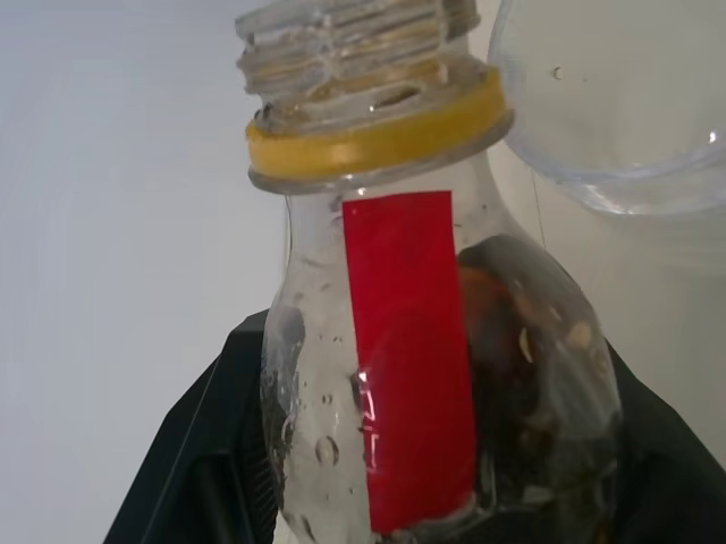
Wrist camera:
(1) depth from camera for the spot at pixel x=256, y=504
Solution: Depth: 6.6 cm.
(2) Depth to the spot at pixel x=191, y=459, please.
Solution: It's 5.9 cm away.
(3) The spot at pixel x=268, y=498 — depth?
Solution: The depth is 6.8 cm.
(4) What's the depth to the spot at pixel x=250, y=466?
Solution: Close to 6.3 cm.
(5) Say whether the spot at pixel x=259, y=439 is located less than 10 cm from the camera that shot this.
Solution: Yes
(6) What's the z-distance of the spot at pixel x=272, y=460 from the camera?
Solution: 6.7 cm.
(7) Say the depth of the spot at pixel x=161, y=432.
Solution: It's roughly 6.3 cm from the lens.
